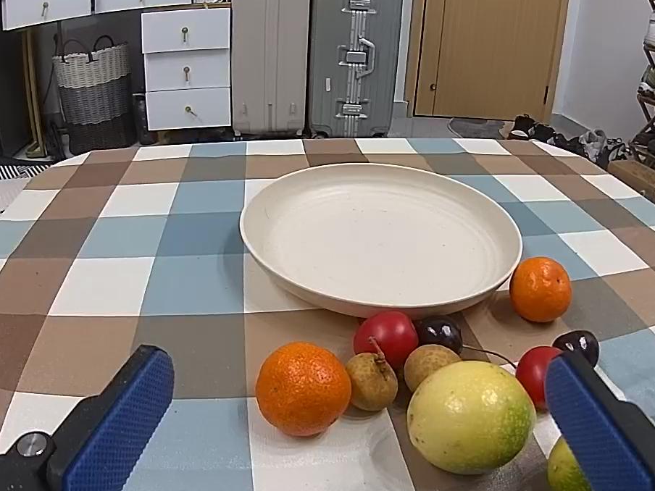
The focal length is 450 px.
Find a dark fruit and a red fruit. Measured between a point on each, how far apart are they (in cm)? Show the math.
Dark fruit: at (436, 330), depth ≈ 25.4 cm
Red fruit: at (392, 327), depth ≈ 24.8 cm
Difference across the image ≈ 2.7 cm
Depth difference = 25.4 - 24.8 = 0.6 cm
Distance = sqrt(difference across the image^2 + depth difference^2) = sqrt(2.7^2 + 0.6^2) = 2.8 cm
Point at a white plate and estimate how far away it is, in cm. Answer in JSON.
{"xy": [360, 239], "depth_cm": 38.0}
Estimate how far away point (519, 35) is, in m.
2.520
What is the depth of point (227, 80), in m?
1.836
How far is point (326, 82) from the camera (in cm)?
185.4
